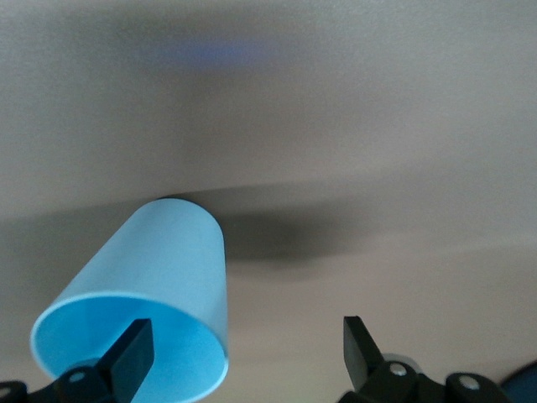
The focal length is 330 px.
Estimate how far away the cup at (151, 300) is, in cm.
13.0
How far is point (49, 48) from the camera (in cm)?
14.6
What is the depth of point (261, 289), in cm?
22.9
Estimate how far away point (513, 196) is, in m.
0.191
